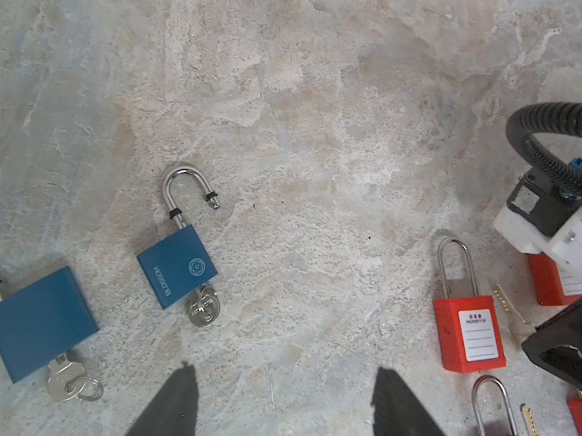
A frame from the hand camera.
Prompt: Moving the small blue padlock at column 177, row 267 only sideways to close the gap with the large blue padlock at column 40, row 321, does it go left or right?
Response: left

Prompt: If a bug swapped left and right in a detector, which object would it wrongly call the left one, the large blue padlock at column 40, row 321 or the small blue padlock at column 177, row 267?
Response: the small blue padlock

